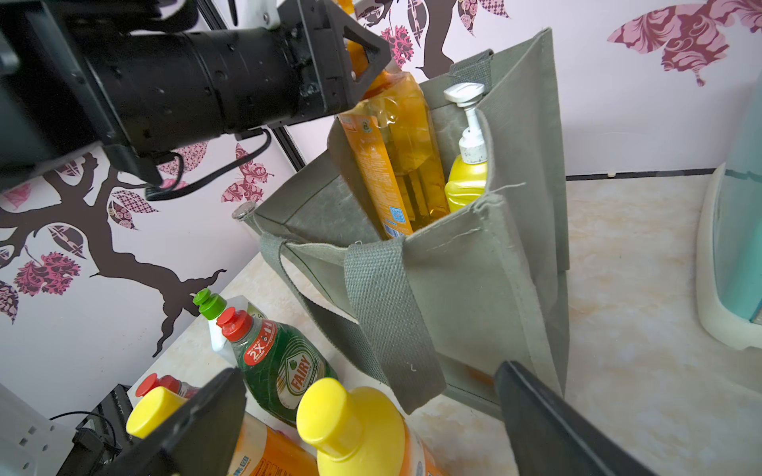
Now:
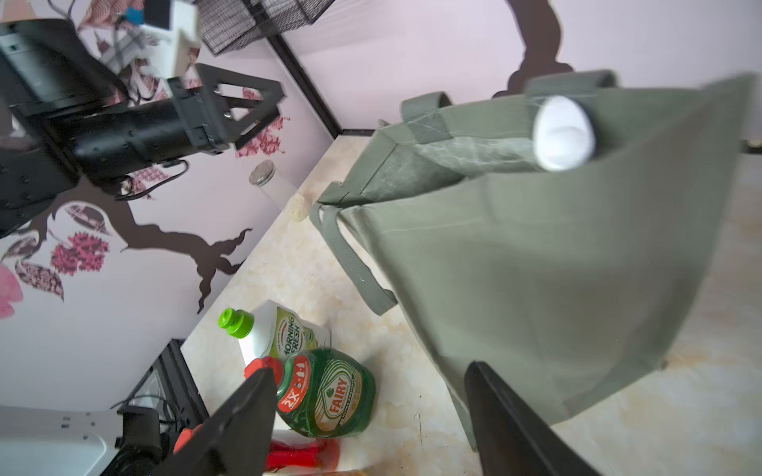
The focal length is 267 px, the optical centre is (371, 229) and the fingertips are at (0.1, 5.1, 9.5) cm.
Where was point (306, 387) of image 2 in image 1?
[272, 343]
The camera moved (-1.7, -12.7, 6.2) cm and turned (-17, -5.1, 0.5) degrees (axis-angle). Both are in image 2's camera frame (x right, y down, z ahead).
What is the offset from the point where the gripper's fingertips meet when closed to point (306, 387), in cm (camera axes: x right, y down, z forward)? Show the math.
In image 1: (272, 343)
Lens distortion: small
Corrected for the turn = (272, 343) rotated by (17, 5.1, -0.5) degrees = (305, 256)
Parallax in y = 256 − 387 = -131 px
Pixels from centre = 256 − 229 = 27 px
Depth = (focal length × move down − pixels from centre × move ahead) ÷ parallax = (267 × (-12.7) − 27 × 6.2) ÷ (-131) = (-3390.9 − 167.4) ÷ (-131) = -3558.3 ÷ (-131) = 27.2 cm
Right of the camera ≈ -6.6 cm
Down from the camera ≈ 15.1 cm
From the fingertips = (right, down, depth) − fingertips = (-6.6, 15.1, 27.2) − (0.1, 5.1, 9.5) = (-6.7, 10.0, 17.7) cm
Would closing now pinch that exact spot? no
